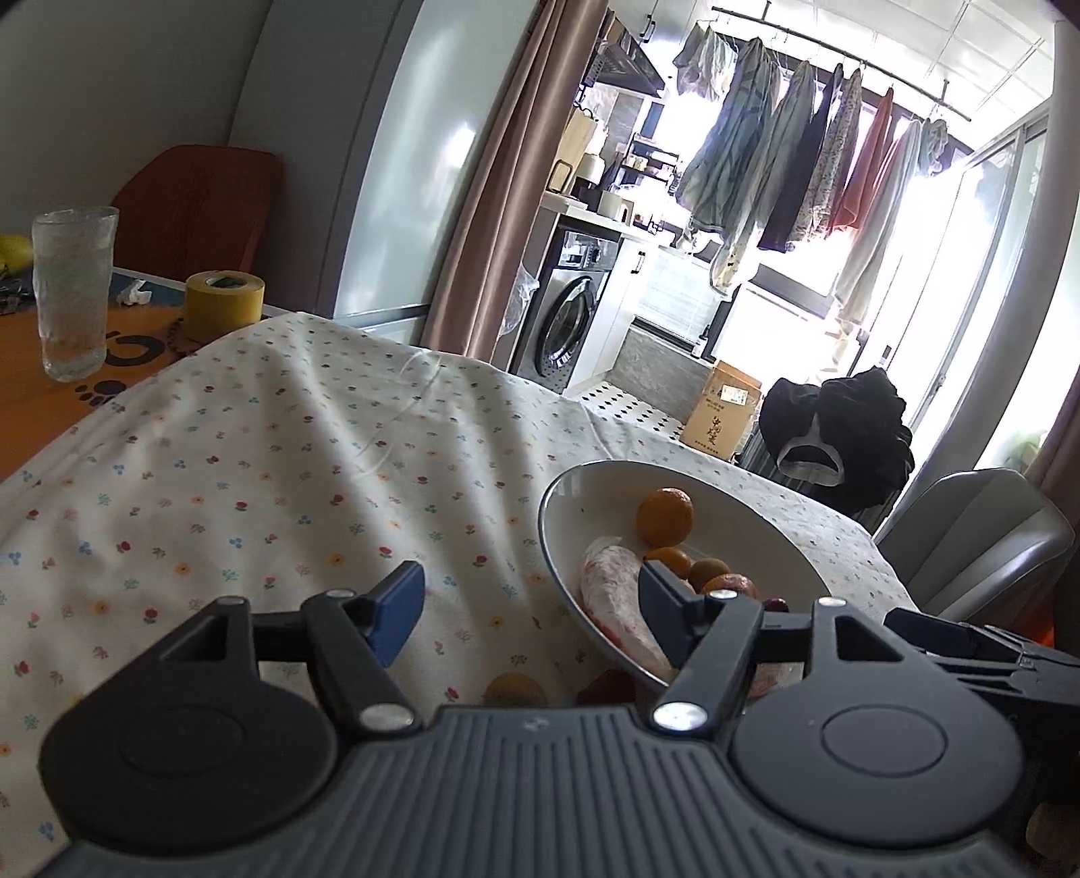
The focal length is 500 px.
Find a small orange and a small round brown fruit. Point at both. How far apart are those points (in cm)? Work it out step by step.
Small orange: at (665, 513), depth ~ 31.0 cm
Small round brown fruit: at (707, 568), depth ~ 28.1 cm
Gap across the image ~ 3.6 cm
Depth gap = 31.0 - 28.1 = 2.9 cm
Distance = sqrt(gap across the image**2 + depth gap**2) = sqrt(3.6**2 + 2.9**2) = 4.6 cm
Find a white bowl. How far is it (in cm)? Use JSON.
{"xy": [590, 501], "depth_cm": 31.3}
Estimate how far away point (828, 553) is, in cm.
40.5
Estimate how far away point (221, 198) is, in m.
0.768
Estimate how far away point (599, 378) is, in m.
2.737
